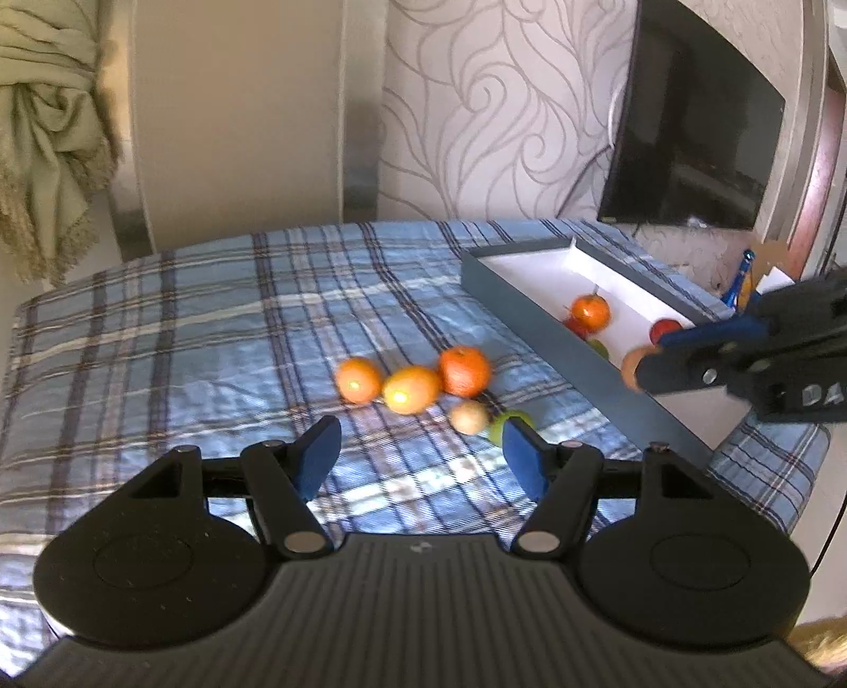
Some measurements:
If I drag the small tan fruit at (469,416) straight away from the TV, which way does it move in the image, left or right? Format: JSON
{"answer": "left"}

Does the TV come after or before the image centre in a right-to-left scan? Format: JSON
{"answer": "before"}

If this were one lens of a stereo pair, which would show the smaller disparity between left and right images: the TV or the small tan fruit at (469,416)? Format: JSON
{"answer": "the TV"}

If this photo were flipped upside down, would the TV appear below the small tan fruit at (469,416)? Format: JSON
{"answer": "yes"}

